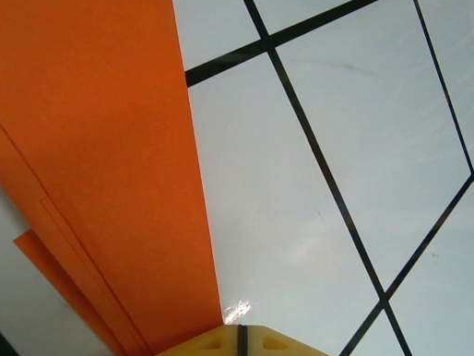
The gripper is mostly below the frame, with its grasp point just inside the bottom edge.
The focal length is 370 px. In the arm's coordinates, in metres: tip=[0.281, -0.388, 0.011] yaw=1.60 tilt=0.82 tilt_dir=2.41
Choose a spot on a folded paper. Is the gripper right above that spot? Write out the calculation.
Folded paper: at (100, 146)
Where the gripper would land: (231, 341)
Error right in the image ≈ -0.038 m
Error up in the image ≈ 0.046 m
Image right, in the arm's axes = (cos(yaw), sin(yaw)) = (cos(1.60), sin(1.60)) = (-0.029, 1.000)
Image up, in the arm's axes = (-sin(yaw), cos(yaw)) = (-1.000, -0.029)
Move = error right · image right + error up · image up = -0.038 · (-0.029, 1.000) + 0.046 · (-1.000, -0.029) = (-0.045, -0.039) m
Target = tip + move = (0.281, -0.388) + (-0.045, -0.039) = (0.236, -0.427) m
Distance to move = √((-0.045)² + (-0.039)²) = 0.060 m
Lined up (within 0.02 m)? 0.060 ≥ 0.02, so no
